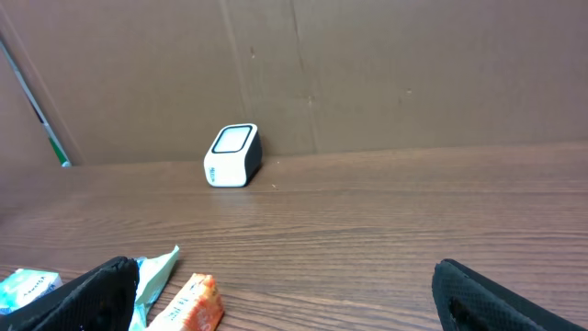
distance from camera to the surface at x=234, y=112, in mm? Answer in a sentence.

From where the picture was taken, the surface at x=234, y=112 is about 677 millimeters away.

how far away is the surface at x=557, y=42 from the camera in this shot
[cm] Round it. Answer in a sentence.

The surface at x=557, y=42 has a depth from the camera of 45 centimeters.

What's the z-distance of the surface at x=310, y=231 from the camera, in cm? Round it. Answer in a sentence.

The surface at x=310, y=231 is at a depth of 41 centimeters.

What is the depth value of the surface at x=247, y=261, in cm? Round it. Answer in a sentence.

The range from the camera to the surface at x=247, y=261 is 38 centimeters.

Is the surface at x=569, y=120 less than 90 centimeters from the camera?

yes

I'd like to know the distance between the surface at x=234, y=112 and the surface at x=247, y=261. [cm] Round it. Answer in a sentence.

Measured in 3D, the distance from the surface at x=234, y=112 to the surface at x=247, y=261 is 39 centimeters.

